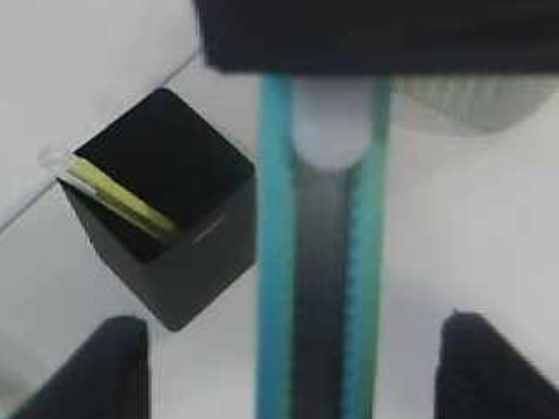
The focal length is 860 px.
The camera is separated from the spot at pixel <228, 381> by 49 centimetres.
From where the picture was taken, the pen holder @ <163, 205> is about 53 centimetres away.
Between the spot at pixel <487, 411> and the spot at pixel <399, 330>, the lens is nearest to the spot at pixel <487, 411>.
